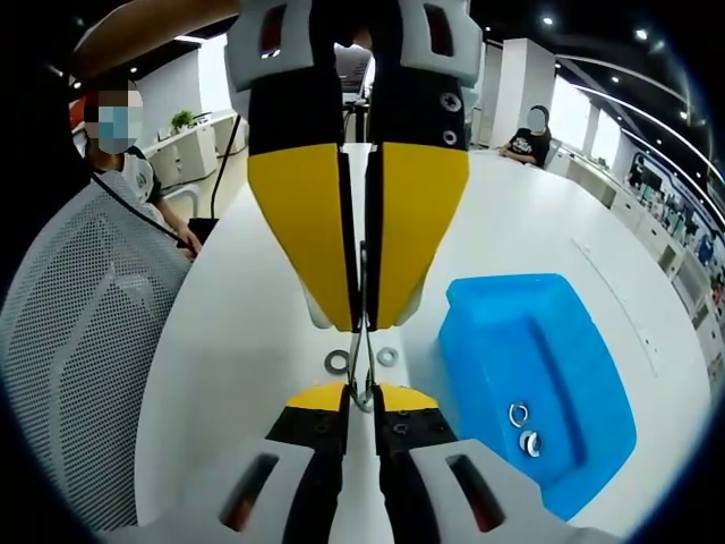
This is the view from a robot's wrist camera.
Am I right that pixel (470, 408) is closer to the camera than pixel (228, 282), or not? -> Yes.
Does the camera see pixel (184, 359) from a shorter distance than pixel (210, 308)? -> Yes.
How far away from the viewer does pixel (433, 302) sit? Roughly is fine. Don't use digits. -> Eight inches.
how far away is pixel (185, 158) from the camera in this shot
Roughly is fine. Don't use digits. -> Eighty-eight inches.
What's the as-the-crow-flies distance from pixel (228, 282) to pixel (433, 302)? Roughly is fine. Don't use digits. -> Eight inches.
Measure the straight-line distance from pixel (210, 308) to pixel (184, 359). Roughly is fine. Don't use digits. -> Two inches.
